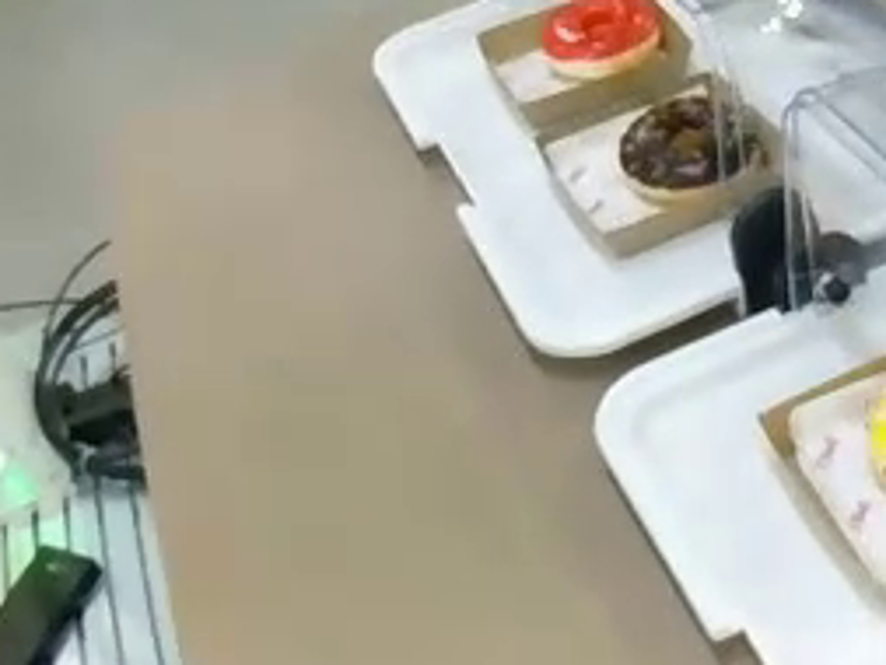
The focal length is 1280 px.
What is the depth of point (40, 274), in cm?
235.7
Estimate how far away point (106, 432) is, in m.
0.983
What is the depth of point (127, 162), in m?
1.028
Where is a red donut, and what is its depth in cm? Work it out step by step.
Position in the image: (607, 33)
Edge pixels: (549, 53), (658, 17)
Size in the image = sqrt((658 - 549)^2 + (53 - 17)^2) = 115 px
Actual size: about 8.9 cm
Distance from the camera = focal length * actual size / size in the image = 1280 * 8.9 / 115 = 99.1 cm
